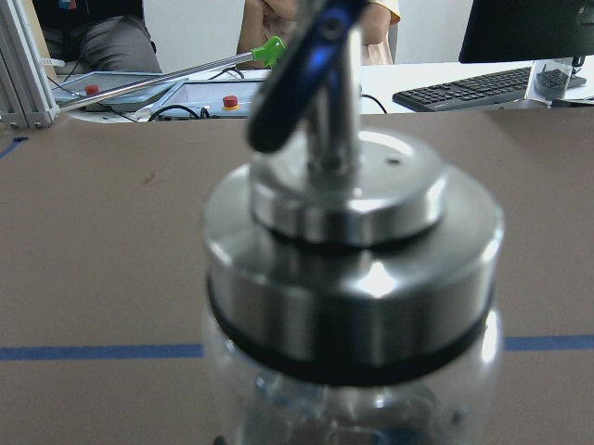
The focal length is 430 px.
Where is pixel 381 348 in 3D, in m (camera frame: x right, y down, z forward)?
(0.044, 0.067, 0.227)

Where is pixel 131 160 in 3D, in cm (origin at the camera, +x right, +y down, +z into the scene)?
(-19.0, -6.9, 48.8)

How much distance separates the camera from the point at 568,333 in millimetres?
258

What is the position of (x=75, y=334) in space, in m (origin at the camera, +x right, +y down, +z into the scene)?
(-0.140, 0.071, 0.270)

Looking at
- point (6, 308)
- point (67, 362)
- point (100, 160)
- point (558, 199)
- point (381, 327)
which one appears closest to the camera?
point (381, 327)

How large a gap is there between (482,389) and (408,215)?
10.2 centimetres

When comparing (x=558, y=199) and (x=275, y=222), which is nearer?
(x=275, y=222)

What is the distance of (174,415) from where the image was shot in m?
0.22

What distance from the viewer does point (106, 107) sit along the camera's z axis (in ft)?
3.04

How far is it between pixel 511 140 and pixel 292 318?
0.40 meters

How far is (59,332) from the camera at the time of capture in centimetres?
27.2

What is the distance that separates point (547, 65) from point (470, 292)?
71.2cm

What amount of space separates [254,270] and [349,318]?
56 mm

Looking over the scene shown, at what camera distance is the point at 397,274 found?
23.1cm

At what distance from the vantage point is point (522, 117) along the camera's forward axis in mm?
563

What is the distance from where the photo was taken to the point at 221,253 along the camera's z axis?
0.842 ft

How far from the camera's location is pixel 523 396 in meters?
0.22

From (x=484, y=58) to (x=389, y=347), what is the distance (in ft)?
1.93

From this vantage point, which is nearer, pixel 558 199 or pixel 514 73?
pixel 558 199

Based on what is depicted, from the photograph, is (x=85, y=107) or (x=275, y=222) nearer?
(x=275, y=222)

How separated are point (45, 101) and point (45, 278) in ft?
1.14

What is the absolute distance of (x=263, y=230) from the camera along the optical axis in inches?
9.96

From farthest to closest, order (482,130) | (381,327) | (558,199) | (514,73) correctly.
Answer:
(514,73) → (482,130) → (558,199) → (381,327)
